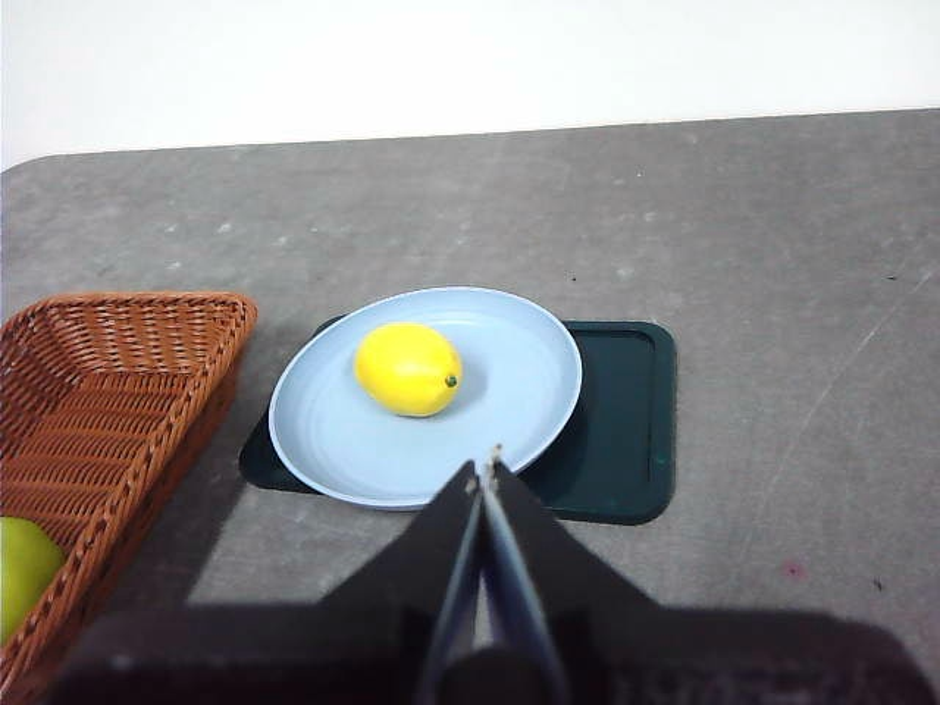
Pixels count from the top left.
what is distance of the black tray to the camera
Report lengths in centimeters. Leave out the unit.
39.7
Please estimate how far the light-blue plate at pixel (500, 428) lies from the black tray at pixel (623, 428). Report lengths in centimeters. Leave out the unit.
7.4
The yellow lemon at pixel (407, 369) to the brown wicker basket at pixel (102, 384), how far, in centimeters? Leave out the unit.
25.7
